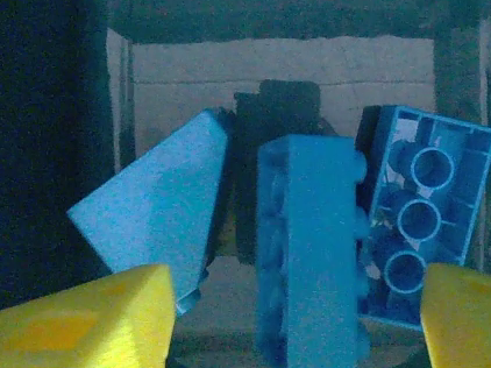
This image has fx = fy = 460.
If you stuck a marker halfway between the small blue brick located at [421, 191] and the light blue plastic brick located at [150, 214], which side of the marker would the small blue brick located at [421, 191] be on, right or left?

Right

If only the left half of the picture were kept, would the small blue brick located at [421, 191] be cropped out?

Yes

